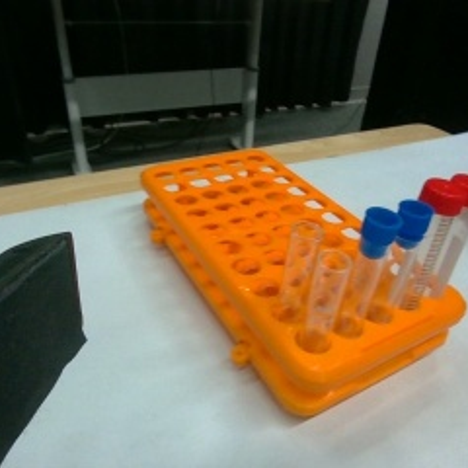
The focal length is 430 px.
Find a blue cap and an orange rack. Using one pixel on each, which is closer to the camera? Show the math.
Blue cap: pixel (383, 221), depth ≈ 18.9 cm
Orange rack: pixel (225, 205), depth ≈ 32.6 cm
Depths: 18.9 < 32.6
Answer: blue cap
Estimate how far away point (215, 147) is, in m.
2.05
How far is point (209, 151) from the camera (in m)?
2.02
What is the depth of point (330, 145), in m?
0.62
